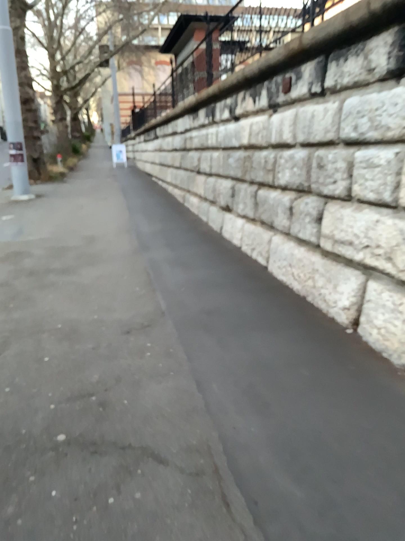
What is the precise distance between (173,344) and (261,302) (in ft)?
3.79

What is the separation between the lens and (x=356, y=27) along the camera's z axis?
3520 millimetres

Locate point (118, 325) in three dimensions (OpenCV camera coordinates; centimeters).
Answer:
(-68, 49, 369)

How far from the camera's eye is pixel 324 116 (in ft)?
13.4

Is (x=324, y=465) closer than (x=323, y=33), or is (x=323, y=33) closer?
(x=324, y=465)

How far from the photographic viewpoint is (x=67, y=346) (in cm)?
335

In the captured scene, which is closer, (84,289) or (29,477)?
(29,477)

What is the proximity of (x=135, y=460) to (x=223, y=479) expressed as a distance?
433 mm

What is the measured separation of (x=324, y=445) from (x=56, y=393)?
61.2 inches

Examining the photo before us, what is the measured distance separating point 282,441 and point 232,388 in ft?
1.77

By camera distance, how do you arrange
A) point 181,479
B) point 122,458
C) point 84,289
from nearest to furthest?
point 181,479, point 122,458, point 84,289

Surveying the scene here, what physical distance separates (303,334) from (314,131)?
78.4 inches

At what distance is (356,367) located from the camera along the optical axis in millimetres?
2922

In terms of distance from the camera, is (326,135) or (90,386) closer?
(90,386)

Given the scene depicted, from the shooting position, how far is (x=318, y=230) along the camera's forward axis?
164 inches

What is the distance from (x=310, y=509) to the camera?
1.84 m

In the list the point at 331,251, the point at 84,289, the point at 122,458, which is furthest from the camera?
the point at 84,289

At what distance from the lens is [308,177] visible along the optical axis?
4398 mm

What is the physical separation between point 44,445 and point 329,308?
2.51 m

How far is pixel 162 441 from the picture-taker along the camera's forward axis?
7.46ft

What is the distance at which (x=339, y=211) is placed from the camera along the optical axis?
3809 mm

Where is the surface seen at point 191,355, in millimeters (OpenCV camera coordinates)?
(-67, 625, 3146)

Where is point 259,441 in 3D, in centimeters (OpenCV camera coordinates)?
(29, 87, 224)
